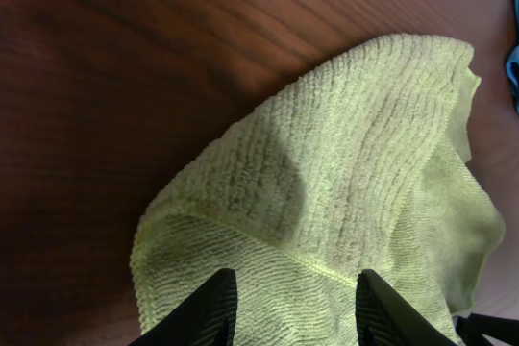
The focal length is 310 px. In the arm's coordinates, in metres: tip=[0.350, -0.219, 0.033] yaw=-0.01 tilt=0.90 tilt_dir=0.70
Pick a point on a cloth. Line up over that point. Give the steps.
Cloth: pixel (331, 191)
Going straight down, the gripper lands at: (228, 265)
Error right in the picture ~ 0.056 m
Error up in the picture ~ 0.030 m
Picture right, in the arm's axes = (cos(yaw), sin(yaw)) = (cos(-0.01), sin(-0.01)) = (1.000, -0.010)
Picture up, in the arm's axes = (-sin(yaw), cos(yaw)) = (0.010, 1.000)
Move = error right * picture right + error up * picture up = 0.056 * (1.000, -0.010) + 0.030 * (0.010, 1.000) = (0.056, 0.029) m
Goal = tip + move = (0.350, -0.219) + (0.056, 0.029) = (0.406, -0.190) m
Distance to move = sqrt(0.056**2 + 0.029**2) = 0.063 m
Lined up before the move (within 0.02 m)? 0.063 >= 0.02, so no
